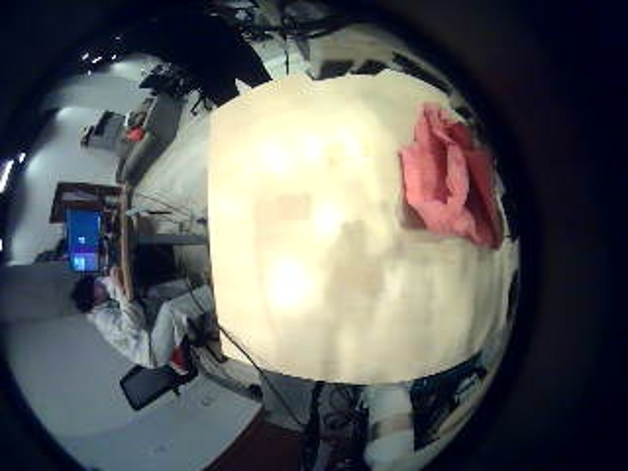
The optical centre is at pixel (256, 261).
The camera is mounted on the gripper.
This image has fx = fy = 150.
The camera sees the spot at 157,342 at a depth of 81.0 centimetres.
From the viewpoint, the spot at 157,261 is farther than the spot at 307,338 by approximately 138.6 centimetres.
The z-distance from the camera to the spot at 320,324 is 23.7 centimetres.
Comparing how far the spot at 377,346 and the spot at 209,375 are from the camera, the farther is the spot at 209,375.
From where the picture was taken, the spot at 230,256 is about 32.8 centimetres away.
Between the spot at 230,256 and the spot at 157,261, the distance is 176.3 centimetres.
The spot at 320,324 and the spot at 157,342 are 107.6 centimetres apart.
The spot at 307,338 and the spot at 377,346 are 13.3 centimetres apart.
